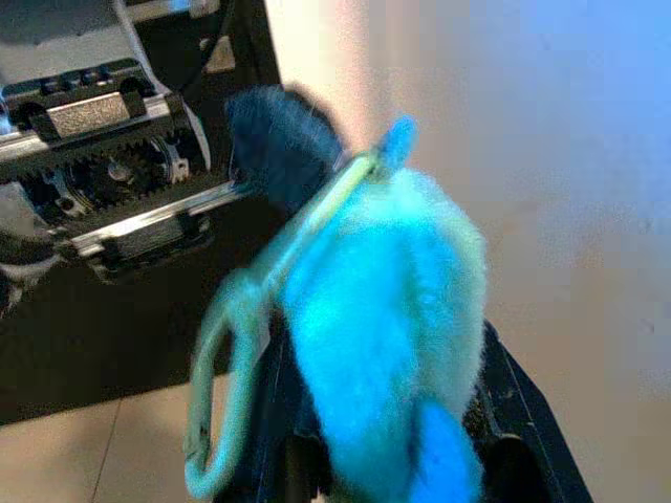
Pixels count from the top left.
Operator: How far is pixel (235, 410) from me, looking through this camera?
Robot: About 7.4 cm from the camera.
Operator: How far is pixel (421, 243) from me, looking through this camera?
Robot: About 7.0 cm from the camera.
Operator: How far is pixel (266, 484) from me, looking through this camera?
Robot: About 6.2 cm from the camera.
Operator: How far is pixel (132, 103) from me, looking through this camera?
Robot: About 11.3 cm from the camera.
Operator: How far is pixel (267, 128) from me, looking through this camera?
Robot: About 9.6 cm from the camera.
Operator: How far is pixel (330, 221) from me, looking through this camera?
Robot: About 7.3 cm from the camera.
